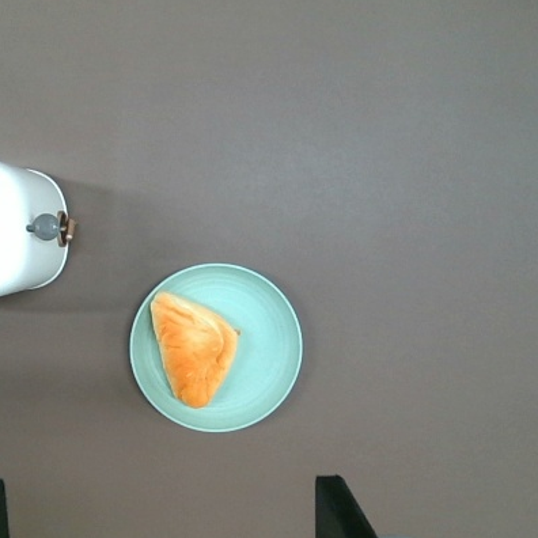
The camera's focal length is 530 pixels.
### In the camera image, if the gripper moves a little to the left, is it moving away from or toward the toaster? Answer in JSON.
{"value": "toward"}

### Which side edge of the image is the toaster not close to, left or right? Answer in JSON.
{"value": "right"}

